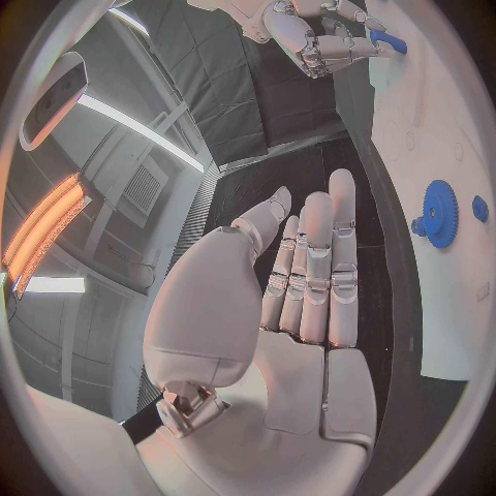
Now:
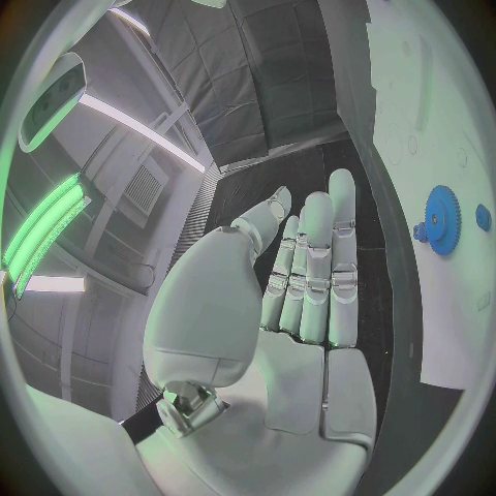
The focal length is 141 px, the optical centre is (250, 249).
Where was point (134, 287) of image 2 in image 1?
[135, 287]
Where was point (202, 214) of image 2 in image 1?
[201, 213]
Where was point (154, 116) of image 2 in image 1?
[153, 115]
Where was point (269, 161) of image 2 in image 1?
[268, 160]
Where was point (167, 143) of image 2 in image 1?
[167, 142]
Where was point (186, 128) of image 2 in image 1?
[185, 128]
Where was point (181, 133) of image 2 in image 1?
[180, 133]
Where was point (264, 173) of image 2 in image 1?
[263, 171]
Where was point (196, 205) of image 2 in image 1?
[196, 204]
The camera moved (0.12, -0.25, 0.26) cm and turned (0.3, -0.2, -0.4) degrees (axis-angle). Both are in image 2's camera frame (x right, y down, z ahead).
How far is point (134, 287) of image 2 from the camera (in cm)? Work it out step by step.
Same point in image 1: (135, 287)
Lens distortion: too large to triangulate
Estimated depth: about 128.0 cm
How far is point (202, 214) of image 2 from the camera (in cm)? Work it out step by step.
Same point in image 1: (201, 213)
Lens distortion: too large to triangulate
Estimated depth: about 138.2 cm
